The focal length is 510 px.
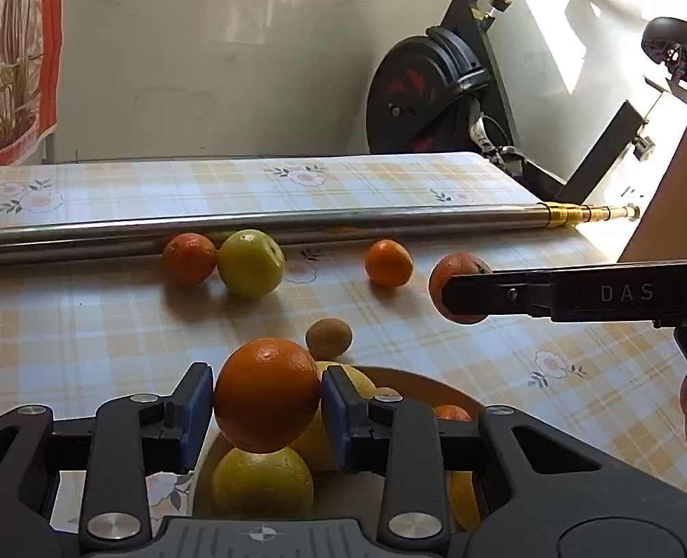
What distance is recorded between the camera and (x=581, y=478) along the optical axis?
7.2cm

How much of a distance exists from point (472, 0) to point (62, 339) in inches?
49.73

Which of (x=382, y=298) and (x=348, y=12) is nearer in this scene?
(x=382, y=298)

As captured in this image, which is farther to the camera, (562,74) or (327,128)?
(327,128)

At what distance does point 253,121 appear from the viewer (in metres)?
1.548

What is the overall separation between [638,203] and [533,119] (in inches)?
28.54

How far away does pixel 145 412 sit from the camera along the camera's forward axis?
98mm

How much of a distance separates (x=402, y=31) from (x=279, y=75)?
18.16 inches

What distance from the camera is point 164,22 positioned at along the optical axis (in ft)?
3.955

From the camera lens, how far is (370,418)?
0.112 meters

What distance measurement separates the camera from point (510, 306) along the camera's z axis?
0.211 metres

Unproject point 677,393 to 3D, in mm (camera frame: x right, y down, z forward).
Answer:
(318, 108, 397)

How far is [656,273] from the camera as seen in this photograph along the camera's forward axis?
0.154m

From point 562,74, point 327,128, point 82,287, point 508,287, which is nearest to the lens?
point 508,287

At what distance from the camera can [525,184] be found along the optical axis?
1121 millimetres

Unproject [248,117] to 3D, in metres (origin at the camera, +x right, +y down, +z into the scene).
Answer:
(-0.289, -0.506, 1.524)

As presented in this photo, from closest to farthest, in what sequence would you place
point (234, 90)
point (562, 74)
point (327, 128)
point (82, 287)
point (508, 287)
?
point (508, 287) < point (82, 287) < point (562, 74) < point (234, 90) < point (327, 128)

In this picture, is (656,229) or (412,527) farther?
(656,229)

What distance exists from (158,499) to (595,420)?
1.010 feet

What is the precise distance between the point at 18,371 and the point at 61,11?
106.3 cm

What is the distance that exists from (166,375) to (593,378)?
13.04 inches

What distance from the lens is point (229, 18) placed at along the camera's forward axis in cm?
129.0

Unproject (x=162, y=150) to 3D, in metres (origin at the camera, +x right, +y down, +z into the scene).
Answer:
(-0.542, -0.390, 1.447)
